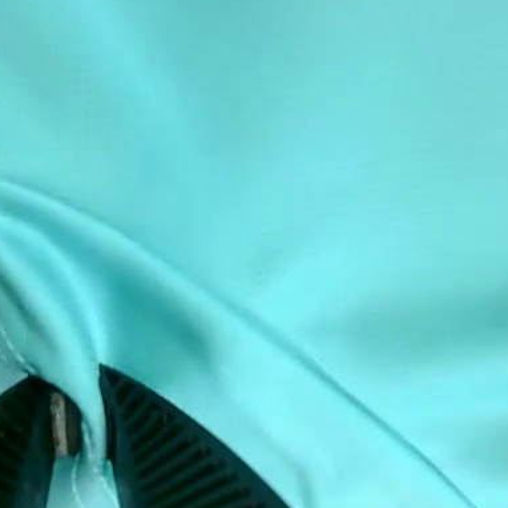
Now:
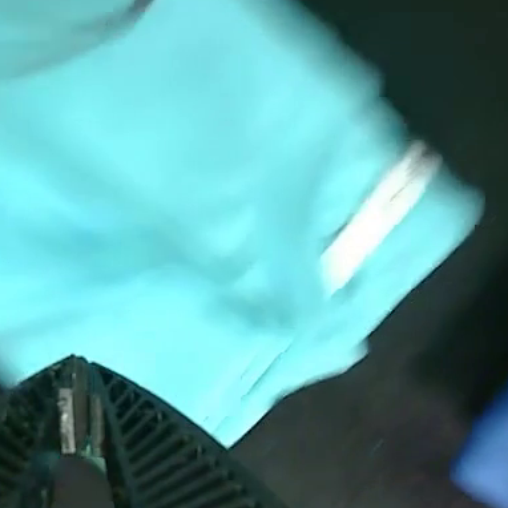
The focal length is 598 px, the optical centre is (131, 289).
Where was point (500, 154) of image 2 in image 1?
out of view
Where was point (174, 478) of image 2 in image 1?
on the gripper
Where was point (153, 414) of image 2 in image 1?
on the gripper
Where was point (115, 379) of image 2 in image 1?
on the gripper
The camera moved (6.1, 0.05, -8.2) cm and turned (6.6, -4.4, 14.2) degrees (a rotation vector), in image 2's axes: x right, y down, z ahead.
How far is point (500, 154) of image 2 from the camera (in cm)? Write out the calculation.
Match in image 1: out of view, so can't triangulate
Depth by eye ≈ 19.1 cm
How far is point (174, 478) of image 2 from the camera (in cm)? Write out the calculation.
Match in image 1: it moves with the camera, so can't triangulate
Depth by eye ≈ 9.6 cm
